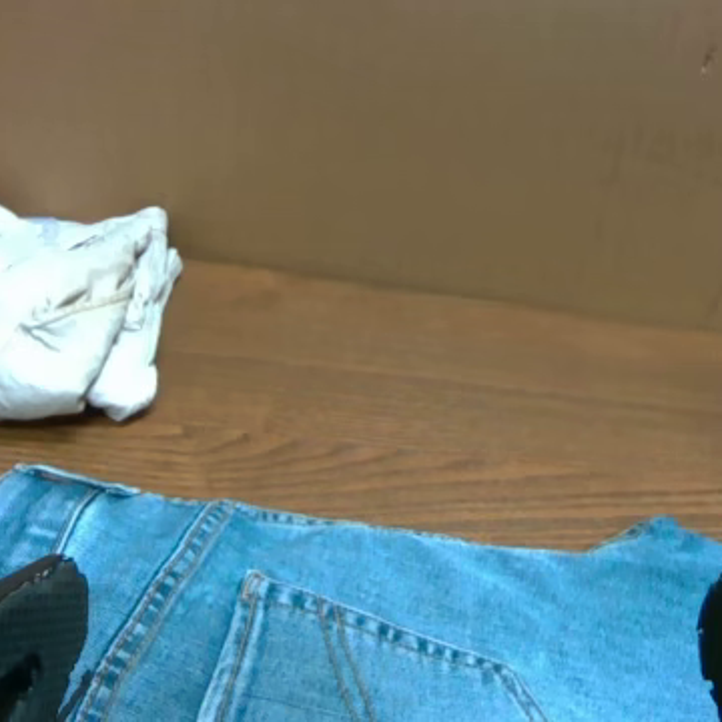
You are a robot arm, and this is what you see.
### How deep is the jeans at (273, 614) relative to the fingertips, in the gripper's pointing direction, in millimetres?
I'd say 126 millimetres.

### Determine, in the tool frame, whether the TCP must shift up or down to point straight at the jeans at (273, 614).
The gripper should go down.

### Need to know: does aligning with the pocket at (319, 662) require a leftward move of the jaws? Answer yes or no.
yes

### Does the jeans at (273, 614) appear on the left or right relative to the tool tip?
Left!

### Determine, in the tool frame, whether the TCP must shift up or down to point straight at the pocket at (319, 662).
It's down.

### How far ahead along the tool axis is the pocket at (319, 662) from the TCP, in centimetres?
About 11 centimetres along the axis.

